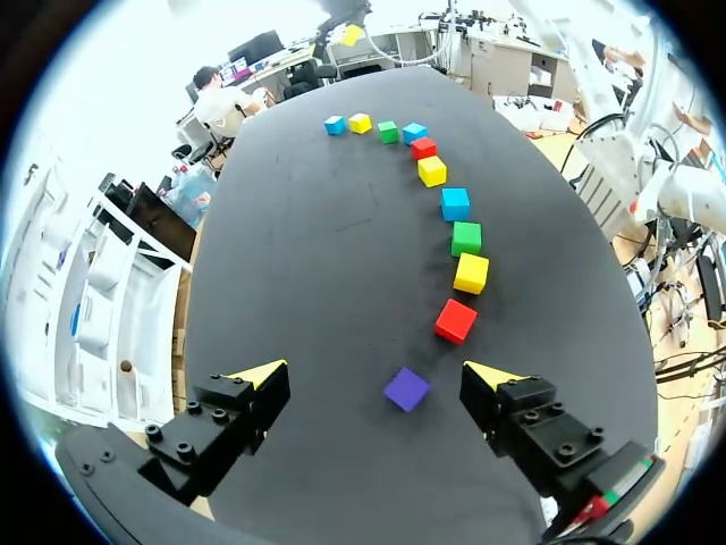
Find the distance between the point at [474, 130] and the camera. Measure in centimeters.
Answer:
~36.7 centimeters.
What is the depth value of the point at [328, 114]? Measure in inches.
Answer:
~19.4 inches.
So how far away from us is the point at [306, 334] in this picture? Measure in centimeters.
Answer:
~26.2 centimeters.
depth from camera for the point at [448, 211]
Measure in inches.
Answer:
~10.8 inches.
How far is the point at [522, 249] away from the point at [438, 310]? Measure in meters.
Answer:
~0.134 meters.
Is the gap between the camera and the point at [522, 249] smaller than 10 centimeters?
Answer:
No.
